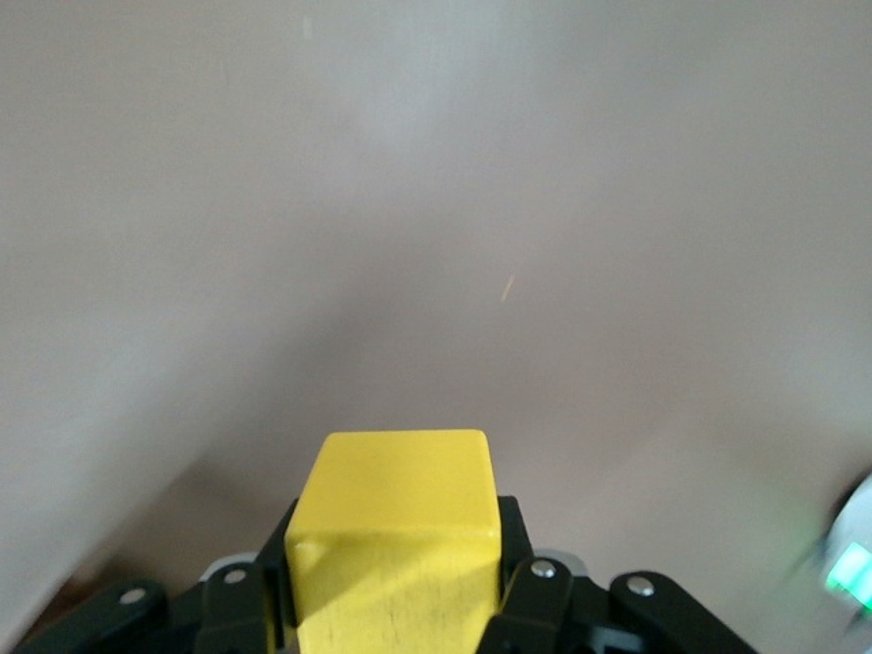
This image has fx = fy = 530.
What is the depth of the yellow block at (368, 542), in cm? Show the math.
Real size ≈ 5.0 cm
Edge pixels: (285, 542), (499, 542)
Size in the image = 499 − 285 = 214 px
Distance = focal length × real size / size in the image = 530 × 5.0 / 214 = 12.4 cm
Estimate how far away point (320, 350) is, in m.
0.493
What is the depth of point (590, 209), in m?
0.478
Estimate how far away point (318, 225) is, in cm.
45.9
